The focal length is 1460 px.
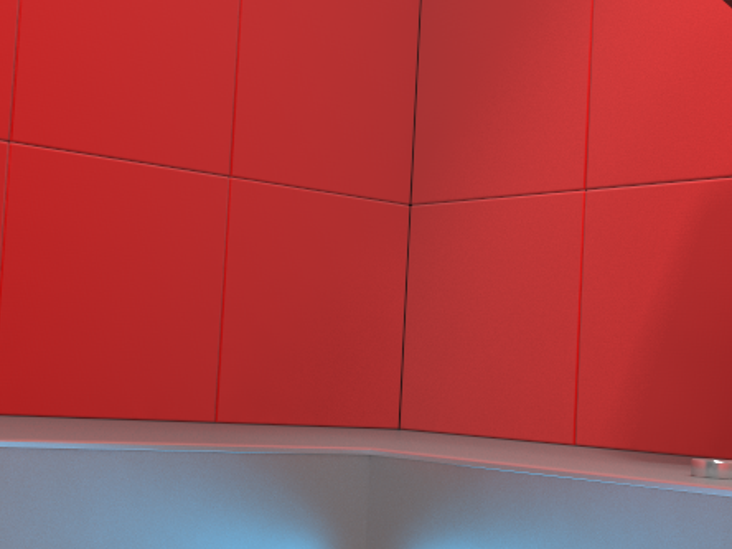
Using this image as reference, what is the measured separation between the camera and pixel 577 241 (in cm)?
291

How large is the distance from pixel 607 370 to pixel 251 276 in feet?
2.41

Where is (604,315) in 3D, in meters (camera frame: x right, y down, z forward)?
(0.45, 0.08, 2.85)

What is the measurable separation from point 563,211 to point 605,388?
367mm

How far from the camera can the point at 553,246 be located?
2.96 meters

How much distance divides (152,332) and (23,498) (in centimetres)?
108

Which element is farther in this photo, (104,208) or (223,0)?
(223,0)

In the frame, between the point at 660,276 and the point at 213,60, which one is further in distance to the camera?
the point at 213,60

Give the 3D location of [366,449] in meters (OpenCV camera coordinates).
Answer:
(0.00, 0.25, 2.13)

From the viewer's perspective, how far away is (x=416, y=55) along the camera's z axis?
331 centimetres

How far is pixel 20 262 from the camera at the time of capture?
264 cm

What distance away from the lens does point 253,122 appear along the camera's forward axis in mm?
3004

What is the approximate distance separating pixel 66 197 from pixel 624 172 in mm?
1061

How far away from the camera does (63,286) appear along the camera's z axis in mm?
2701

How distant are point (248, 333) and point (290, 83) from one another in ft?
1.76

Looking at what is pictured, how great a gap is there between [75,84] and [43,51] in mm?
87

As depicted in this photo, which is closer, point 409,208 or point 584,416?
point 584,416

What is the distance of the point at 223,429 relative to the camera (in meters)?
2.61

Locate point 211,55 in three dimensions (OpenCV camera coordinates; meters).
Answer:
(-0.31, -0.44, 2.94)

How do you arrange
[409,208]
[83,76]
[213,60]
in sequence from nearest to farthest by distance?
[83,76] → [213,60] → [409,208]

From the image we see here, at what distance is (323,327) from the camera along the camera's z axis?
123 inches

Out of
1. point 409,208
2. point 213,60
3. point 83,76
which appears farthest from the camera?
point 409,208

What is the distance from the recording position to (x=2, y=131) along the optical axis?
2.62 metres
